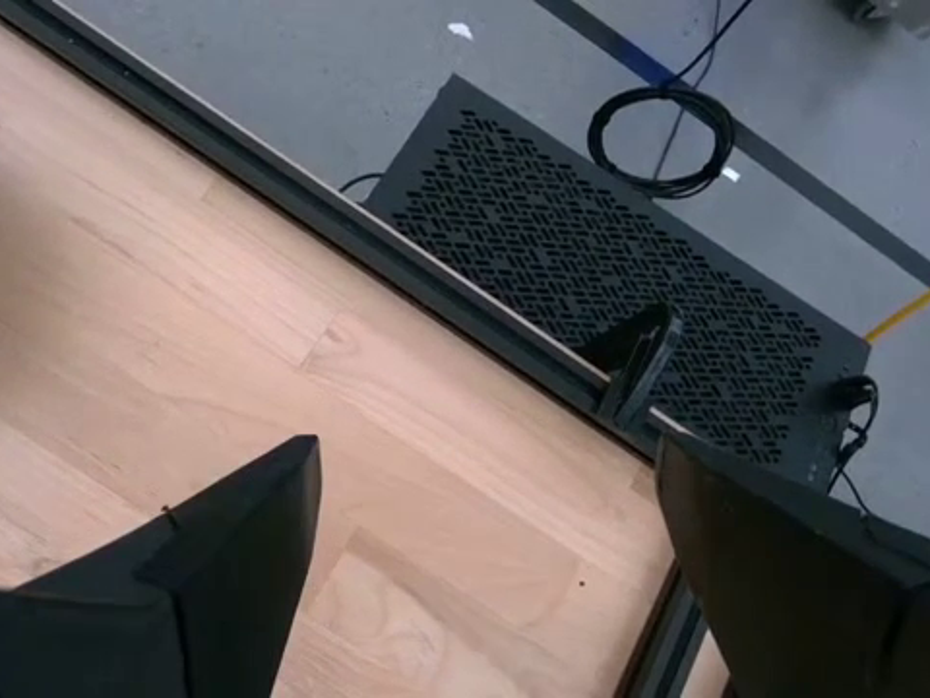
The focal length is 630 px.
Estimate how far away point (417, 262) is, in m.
0.343
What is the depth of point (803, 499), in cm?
7.9
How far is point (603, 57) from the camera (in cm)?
147.9
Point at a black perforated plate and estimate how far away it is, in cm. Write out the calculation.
Pixel: (512, 210)
Edge pixels: (407, 143), (840, 426)
Size in the image = √((840 − 407)² + (426 − 143)²) = 517 px
Physical size ≈ 58.6 cm
Distance = focal length × physical size ÷ size in the image = 630 × 58.6 ÷ 517 = 71.4 cm
